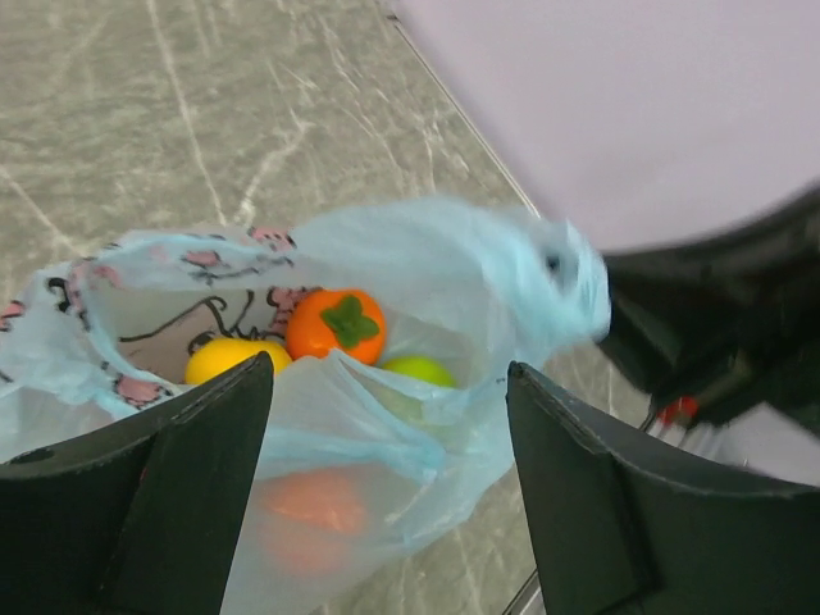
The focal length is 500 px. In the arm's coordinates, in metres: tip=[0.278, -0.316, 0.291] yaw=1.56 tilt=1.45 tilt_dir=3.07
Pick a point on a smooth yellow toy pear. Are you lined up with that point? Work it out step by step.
Smooth yellow toy pear: at (223, 352)
Spot straight below the gripper: (223, 510)
Error right in the image ≈ -0.029 m
Error up in the image ≈ 0.095 m
Image right, in the arm's axes = (cos(yaw), sin(yaw)) = (cos(1.56), sin(1.56)) = (0.011, 1.000)
Image up, in the arm's axes = (-sin(yaw), cos(yaw)) = (-1.000, 0.011)
Move = error right × image right + error up × image up = -0.029 × (0.011, 1.000) + 0.095 × (-1.000, 0.011) = (-0.095, -0.028) m
Target = tip + move = (0.278, -0.316) + (-0.095, -0.028) = (0.183, -0.344) m
Length of the move = √((-0.095)² + (-0.028)²) = 0.099 m
Lined up (within 0.02 m)? 0.099 ≥ 0.02, so no
